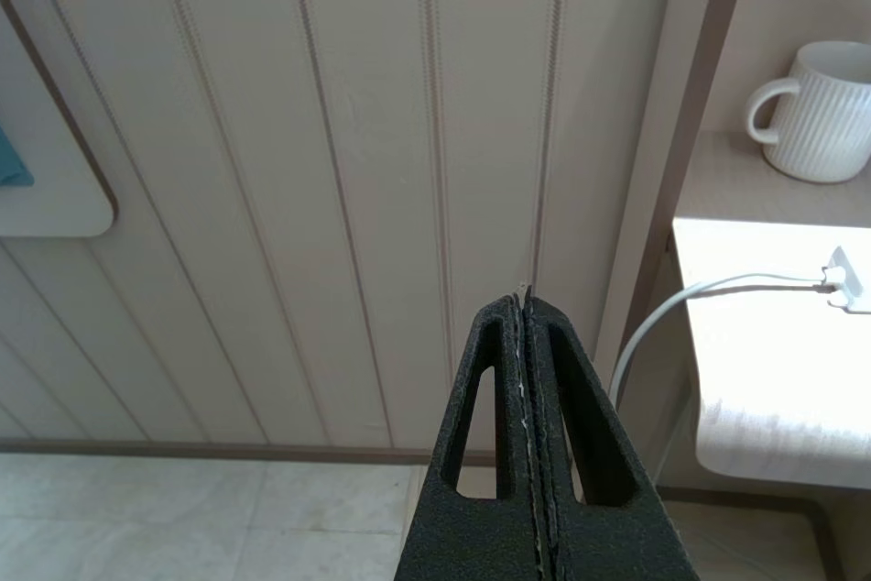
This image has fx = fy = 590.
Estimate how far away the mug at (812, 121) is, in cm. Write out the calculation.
Real size ≈ 12.0 cm
Edge pixels: (786, 173), (854, 42)
Size in pixels = √((854 - 786)² + (173 - 42)²) = 148 px
Depth = focal length × real size / size in pixels = 590 × 12.0 / 148 = 47.8 cm
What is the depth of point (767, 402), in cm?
37.8
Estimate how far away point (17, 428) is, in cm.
110.7
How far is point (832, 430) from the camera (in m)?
0.372
